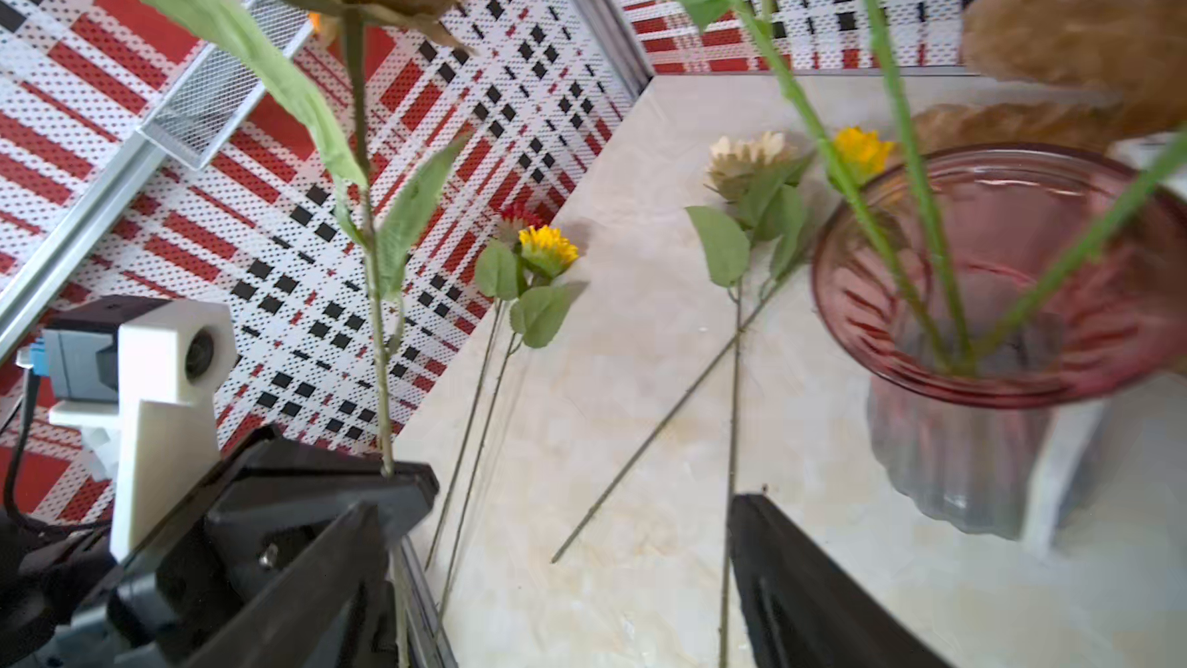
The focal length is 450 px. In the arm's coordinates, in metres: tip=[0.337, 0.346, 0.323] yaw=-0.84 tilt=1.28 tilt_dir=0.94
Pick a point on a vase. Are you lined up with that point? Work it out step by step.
Vase: at (954, 430)
Where the gripper would land if lowered vertically: (836, 665)
Gap right in the image ≈ 0.098 m
Gap up in the image ≈ 0.065 m
Image right, in the arm's axes = (cos(yaw), sin(yaw)) = (cos(-0.84), sin(-0.84)) = (0.667, -0.745)
Image up, in the arm's axes = (-sin(yaw), cos(yaw)) = (0.745, 0.667)
Move = gap right · image right + gap up · image up = 0.098 · (0.667, -0.745) + 0.065 · (0.745, 0.667) = (0.114, -0.030) m
New position = tip + move = (0.337, 0.346) + (0.114, -0.030) = (0.451, 0.316) m
Length of the move = √(0.114² + (-0.030)²) = 0.118 m
Lined up (within 0.02 m)? 0.118 ≥ 0.02, so no
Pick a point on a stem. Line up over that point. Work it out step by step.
Stem: at (928, 211)
Where the gripper would land if lowered vertically: (836, 665)
Gap right in the image ≈ 0.118 m
Gap up in the image ≈ 0.117 m
Image right, in the arm's axes = (cos(yaw), sin(yaw)) = (cos(-0.84), sin(-0.84)) = (0.667, -0.745)
Image up, in the arm's axes = (-sin(yaw), cos(yaw)) = (0.745, 0.667)
Move = gap right · image right + gap up · image up = 0.118 · (0.667, -0.745) + 0.117 · (0.745, 0.667) = (0.166, -0.010) m
New position = tip + move = (0.337, 0.346) + (0.166, -0.010) = (0.503, 0.336) m
Length of the move = √(0.166² + (-0.010)²) = 0.166 m
Already lined up (within 0.02 m)? 0.166 ≥ 0.02, so no
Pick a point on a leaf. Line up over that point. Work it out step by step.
Leaf: at (724, 242)
Where the gripper would land if lowered vertically: (836, 665)
Gap right in the image ≈ 0.024 m (measured parallel to the ground, though from here the point appears left of the landing spot)
Gap up in the image ≈ 0.304 m
Image right, in the arm's axes = (cos(yaw), sin(yaw)) = (cos(-0.84), sin(-0.84)) = (0.667, -0.745)
Image up, in the arm's axes = (-sin(yaw), cos(yaw)) = (0.745, 0.667)
Move = gap right · image right + gap up · image up = 0.024 · (0.667, -0.745) + 0.304 · (0.745, 0.667) = (0.242, 0.185) m
New position = tip + move = (0.337, 0.346) + (0.242, 0.185) = (0.579, 0.531) m
Length of the move = √(0.242² + 0.185²) = 0.305 m
Already lined up (within 0.02 m)? 0.305 ≥ 0.02, so no
